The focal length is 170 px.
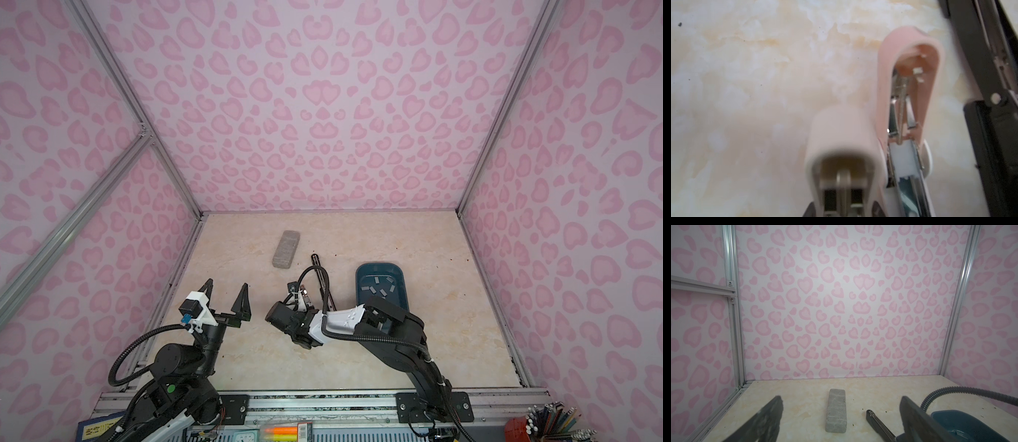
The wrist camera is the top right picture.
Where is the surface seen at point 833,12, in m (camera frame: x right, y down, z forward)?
(-0.010, -0.082, 0.158)

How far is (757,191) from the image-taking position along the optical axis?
11.0 centimetres

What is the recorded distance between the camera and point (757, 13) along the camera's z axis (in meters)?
0.161

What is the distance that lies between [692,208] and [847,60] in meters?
0.146

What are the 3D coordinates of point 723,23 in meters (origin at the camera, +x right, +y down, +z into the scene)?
(-0.112, -0.074, 0.159)

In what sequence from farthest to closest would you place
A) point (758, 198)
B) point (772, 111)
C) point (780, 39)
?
point (780, 39)
point (772, 111)
point (758, 198)

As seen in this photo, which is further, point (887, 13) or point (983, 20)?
point (887, 13)

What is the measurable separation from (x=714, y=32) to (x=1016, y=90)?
23.2 cm

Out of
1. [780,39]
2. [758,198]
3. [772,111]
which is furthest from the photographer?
[780,39]

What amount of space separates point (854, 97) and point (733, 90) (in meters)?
0.097

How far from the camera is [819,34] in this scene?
0.495 feet

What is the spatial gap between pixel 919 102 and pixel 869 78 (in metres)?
0.061

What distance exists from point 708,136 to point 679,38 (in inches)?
3.86

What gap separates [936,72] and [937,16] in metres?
0.116

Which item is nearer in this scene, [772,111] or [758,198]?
[758,198]

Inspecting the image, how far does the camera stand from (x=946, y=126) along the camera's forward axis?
12.0 centimetres

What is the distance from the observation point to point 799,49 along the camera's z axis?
146 mm

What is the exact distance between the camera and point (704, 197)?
0.110 meters

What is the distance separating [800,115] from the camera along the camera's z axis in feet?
0.416

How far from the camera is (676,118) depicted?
0.423ft

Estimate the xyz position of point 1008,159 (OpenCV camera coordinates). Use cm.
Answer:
(9.3, 2.7, 9.6)

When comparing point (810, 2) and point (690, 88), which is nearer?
point (690, 88)

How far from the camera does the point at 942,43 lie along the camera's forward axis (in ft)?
0.470
